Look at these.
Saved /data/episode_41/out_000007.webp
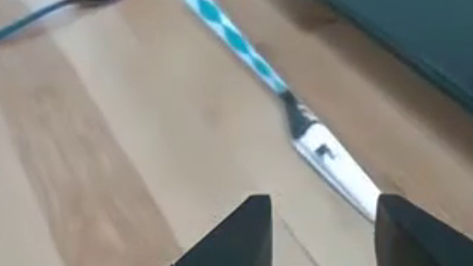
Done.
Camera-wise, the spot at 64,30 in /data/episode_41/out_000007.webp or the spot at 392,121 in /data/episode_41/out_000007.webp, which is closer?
the spot at 392,121 in /data/episode_41/out_000007.webp
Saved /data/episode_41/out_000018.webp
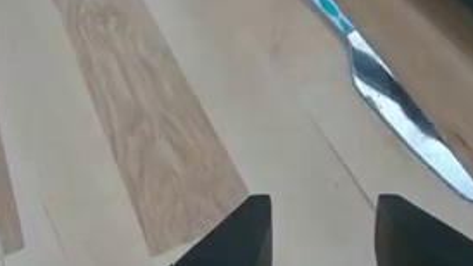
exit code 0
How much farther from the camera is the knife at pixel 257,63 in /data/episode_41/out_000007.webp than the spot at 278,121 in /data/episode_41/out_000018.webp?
5.8 cm
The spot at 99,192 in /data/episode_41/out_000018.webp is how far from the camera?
approximately 23.8 cm
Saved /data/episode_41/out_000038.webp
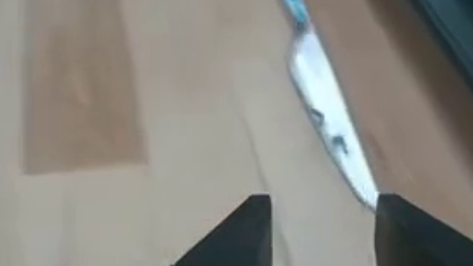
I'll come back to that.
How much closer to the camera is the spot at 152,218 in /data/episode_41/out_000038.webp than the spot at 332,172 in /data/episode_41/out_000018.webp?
3.4 cm
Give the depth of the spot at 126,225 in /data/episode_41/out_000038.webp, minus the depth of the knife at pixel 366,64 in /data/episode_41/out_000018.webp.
-7.6 cm
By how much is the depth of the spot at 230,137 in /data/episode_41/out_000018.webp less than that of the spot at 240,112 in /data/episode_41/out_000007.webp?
4.2 cm
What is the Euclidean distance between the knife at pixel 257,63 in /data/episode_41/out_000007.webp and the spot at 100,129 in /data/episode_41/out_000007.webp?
approximately 9.3 cm
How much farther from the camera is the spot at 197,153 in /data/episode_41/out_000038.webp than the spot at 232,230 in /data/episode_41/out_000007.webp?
13.7 cm
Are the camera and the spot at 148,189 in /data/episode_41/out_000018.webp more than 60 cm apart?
nope
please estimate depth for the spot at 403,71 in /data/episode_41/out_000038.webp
approximately 27.5 cm
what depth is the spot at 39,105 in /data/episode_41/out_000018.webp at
approximately 27.2 cm
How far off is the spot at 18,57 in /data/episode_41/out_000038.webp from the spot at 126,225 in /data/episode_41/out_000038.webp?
approximately 9.6 cm
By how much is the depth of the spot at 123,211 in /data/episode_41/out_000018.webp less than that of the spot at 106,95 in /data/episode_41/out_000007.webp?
8.2 cm
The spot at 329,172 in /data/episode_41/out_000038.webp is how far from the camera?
approximately 22.7 cm
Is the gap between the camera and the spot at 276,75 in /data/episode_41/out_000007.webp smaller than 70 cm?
yep
